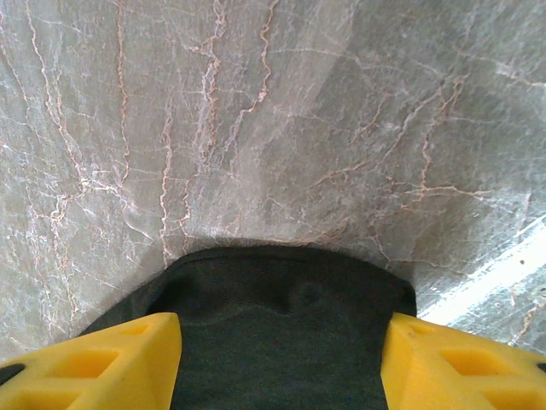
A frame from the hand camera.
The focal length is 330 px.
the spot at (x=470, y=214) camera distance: 8.8cm
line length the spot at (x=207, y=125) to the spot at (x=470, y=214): 8.0cm
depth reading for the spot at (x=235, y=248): 12.0cm
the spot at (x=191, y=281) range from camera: 12.2cm
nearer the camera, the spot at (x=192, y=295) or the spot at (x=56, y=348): the spot at (x=56, y=348)
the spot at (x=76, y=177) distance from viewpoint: 13.4cm
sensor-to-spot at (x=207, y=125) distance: 10.4cm
